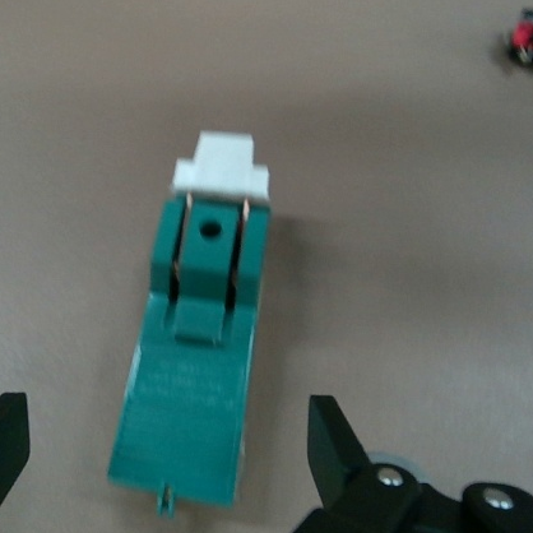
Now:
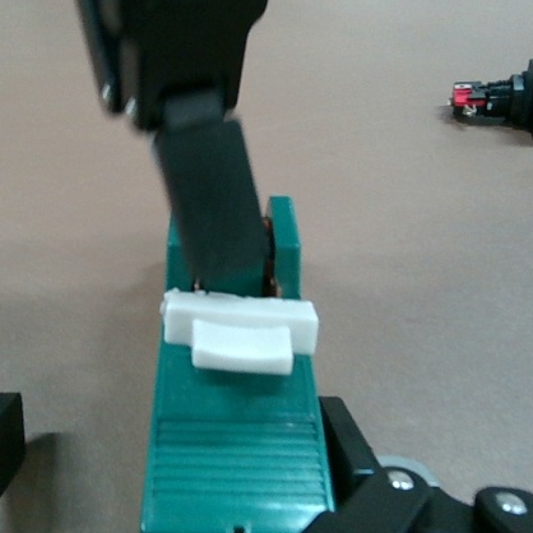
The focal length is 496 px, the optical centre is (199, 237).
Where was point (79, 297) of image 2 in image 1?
[94, 250]
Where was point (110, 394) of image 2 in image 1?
[110, 344]
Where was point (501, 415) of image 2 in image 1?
[409, 405]
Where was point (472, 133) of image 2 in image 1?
[519, 81]
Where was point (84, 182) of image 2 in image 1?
[108, 118]
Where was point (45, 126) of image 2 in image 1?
[76, 36]
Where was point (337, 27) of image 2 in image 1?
out of view
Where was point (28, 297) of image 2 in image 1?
[54, 246]
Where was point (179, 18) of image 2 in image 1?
moved
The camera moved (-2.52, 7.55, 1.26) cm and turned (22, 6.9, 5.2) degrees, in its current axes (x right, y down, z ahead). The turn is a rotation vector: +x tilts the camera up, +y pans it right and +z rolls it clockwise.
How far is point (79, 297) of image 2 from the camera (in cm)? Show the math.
Match in image 1: (94, 250)
Lens distortion: small
With the camera's turn undone = (94, 250) rotated by (-22, -6.9, -5.2) degrees = (27, 471)
Disparity in y = 471 - 297 = 174 px
Pixels from centre = 471 - 237 = 234 px
Depth = (focal length * move down - pixels from centre * move ahead) / disparity = (496 * 7.55 - 234 * 1.26) / 174 = (3744.8 - 294.84) / 174 = 3449.96 / 174 = 19.8 cm
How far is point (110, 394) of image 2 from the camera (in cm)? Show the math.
Match in image 1: (110, 344)
Lens distortion: small
With the camera's turn undone = (110, 344) rotated by (-22, -6.9, -5.2) degrees = (45, 595)
Disparity in y = 595 - 394 = 201 px
Pixels from centre = 595 - 237 = 358 px
Depth = (focal length * move down - pixels from centre * move ahead) / disparity = (496 * 7.55 - 358 * 1.26) / 201 = (3744.8 - 451.08) / 201 = 3293.72 / 201 = 16.4 cm
